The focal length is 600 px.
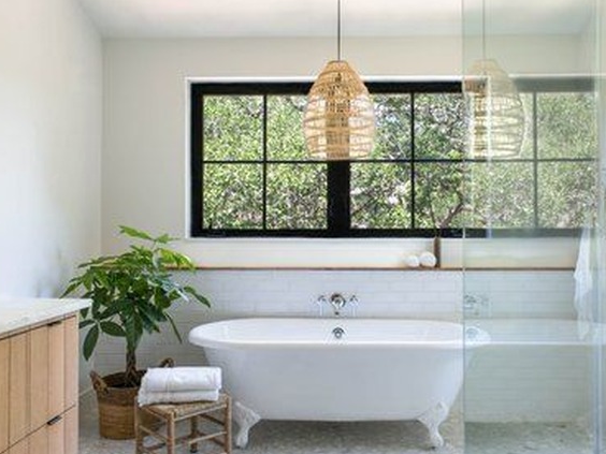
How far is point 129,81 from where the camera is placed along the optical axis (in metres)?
4.17

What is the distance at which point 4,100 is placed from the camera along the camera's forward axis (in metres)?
3.02

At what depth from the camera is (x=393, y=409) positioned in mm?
3149

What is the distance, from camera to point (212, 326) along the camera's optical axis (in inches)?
145

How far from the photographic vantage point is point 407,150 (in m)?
4.22

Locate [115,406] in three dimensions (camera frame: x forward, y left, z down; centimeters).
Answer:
(336, 104, 99)

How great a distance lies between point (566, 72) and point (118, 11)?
277 centimetres

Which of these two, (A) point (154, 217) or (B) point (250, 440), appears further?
(A) point (154, 217)

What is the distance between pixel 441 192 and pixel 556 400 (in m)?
1.79

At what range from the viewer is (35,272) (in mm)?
3358

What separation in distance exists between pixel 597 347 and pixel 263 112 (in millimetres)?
2648

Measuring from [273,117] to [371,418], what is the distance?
2.19 metres

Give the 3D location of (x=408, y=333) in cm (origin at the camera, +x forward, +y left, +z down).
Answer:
(385, -68, 69)

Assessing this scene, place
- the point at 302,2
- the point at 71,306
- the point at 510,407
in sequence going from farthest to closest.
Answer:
1. the point at 302,2
2. the point at 510,407
3. the point at 71,306

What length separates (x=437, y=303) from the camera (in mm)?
3963

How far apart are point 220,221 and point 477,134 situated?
194 cm

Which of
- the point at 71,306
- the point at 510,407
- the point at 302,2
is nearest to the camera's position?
the point at 71,306

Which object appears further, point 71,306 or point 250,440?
point 250,440

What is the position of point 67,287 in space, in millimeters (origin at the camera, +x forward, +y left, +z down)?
(3713, 1447, 369)

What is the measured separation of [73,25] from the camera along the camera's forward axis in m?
3.76

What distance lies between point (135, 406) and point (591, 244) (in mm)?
2334

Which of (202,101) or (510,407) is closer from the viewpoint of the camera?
(510,407)

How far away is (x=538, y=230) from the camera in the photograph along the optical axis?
2.84 metres
